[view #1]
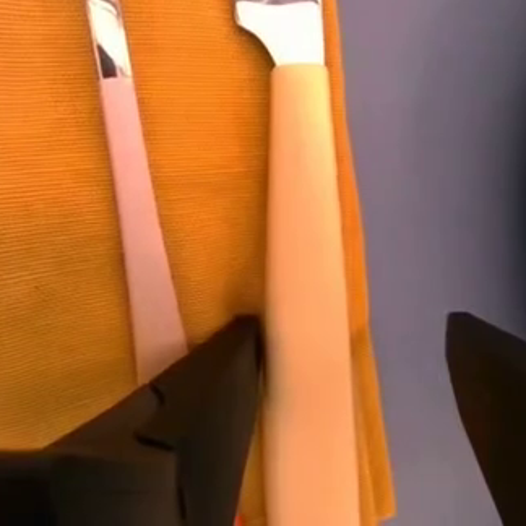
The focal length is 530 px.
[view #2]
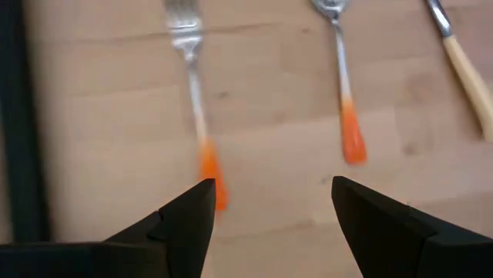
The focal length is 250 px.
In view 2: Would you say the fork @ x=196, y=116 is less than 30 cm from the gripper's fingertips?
yes

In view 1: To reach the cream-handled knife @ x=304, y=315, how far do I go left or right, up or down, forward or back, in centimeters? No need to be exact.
left 1 cm / up 1 cm / back 1 cm

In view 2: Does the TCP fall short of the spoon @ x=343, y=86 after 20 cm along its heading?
no

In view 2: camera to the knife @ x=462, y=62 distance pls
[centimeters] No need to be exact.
about 26 cm

